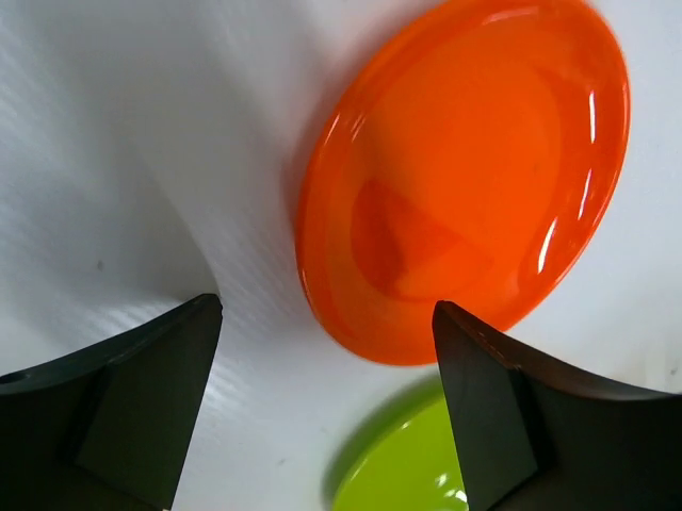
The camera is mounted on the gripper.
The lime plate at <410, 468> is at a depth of 26.0 cm.
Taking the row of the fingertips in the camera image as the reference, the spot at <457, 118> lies above it.
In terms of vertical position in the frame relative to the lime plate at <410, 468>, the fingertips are further up.
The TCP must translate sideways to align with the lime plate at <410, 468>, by 5.0 cm to the right.
